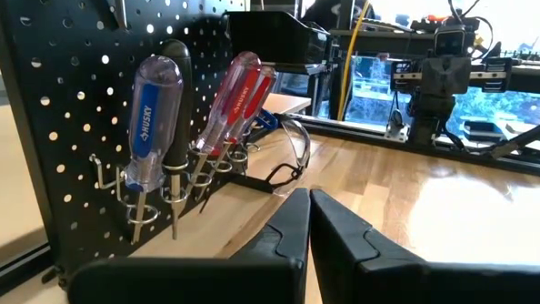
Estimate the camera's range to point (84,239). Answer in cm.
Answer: 25.4 centimetres
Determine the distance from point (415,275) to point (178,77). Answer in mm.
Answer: 221 millimetres
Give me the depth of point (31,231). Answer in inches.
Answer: 14.0 inches
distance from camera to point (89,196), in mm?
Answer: 250 millimetres
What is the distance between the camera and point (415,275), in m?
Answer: 0.035 metres
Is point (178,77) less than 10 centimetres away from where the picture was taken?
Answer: No
